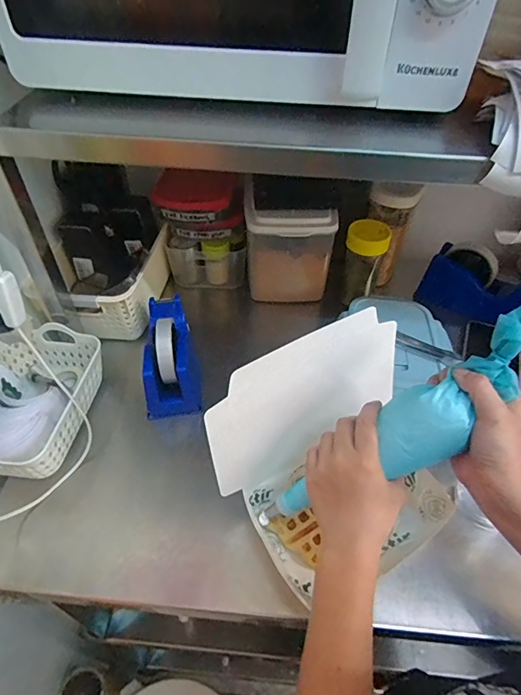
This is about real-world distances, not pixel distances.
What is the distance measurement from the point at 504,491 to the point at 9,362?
0.60m

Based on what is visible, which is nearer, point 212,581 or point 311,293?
point 212,581

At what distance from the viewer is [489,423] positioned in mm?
346

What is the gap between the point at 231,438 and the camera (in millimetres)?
413

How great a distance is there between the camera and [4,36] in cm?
40.4

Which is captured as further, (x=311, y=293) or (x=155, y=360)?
(x=311, y=293)

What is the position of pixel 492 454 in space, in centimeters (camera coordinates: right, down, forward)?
(18.7, 8.7, 34.5)

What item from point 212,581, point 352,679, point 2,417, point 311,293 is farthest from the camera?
point 311,293

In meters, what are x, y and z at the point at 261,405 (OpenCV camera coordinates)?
(0.001, 0.057, 0.419)

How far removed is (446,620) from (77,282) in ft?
2.23

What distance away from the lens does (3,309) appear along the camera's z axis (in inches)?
17.01

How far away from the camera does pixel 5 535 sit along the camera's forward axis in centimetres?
48.1

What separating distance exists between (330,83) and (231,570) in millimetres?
496

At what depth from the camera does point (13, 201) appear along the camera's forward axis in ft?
1.51

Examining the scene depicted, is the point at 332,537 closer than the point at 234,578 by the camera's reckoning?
Yes

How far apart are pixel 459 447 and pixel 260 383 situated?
0.18m

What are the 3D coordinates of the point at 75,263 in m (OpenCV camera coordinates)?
(-0.303, -0.138, 0.700)

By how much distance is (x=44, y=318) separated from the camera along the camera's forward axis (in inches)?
24.22

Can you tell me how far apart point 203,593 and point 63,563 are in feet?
0.58

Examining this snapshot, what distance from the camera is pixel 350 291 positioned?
701 mm

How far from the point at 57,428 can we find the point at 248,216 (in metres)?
0.39

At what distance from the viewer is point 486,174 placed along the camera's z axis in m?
0.39

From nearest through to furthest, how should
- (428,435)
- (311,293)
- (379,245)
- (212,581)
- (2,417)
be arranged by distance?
(428,435) < (212,581) < (2,417) < (379,245) < (311,293)
